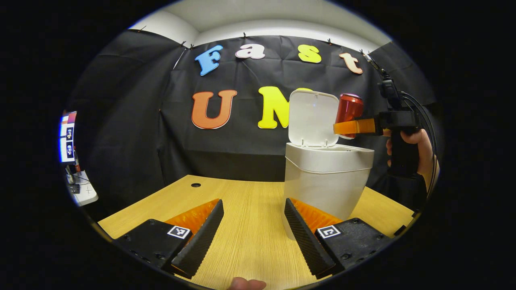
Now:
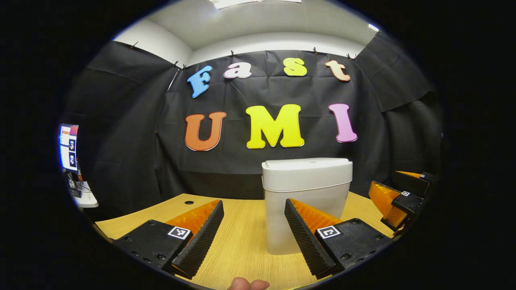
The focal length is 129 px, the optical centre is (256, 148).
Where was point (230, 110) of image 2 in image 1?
[242, 88]
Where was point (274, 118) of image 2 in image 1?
[287, 100]
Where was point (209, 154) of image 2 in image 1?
[218, 133]
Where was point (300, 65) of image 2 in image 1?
[315, 53]
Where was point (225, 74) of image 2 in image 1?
[237, 54]
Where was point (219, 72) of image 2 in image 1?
[230, 52]
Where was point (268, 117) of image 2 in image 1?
[281, 98]
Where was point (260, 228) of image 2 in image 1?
[275, 210]
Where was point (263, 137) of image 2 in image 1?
[275, 118]
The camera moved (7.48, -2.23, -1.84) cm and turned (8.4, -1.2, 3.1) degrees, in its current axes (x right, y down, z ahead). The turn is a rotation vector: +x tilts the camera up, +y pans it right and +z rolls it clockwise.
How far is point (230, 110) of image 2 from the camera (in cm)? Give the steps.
Match in image 1: (242, 88)
Lens distortion: too large to triangulate
Depth by eye ≈ 77.0 cm
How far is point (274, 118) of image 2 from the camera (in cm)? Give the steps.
Match in image 1: (287, 100)
Lens distortion: too large to triangulate
Depth by eye ≈ 73.0 cm
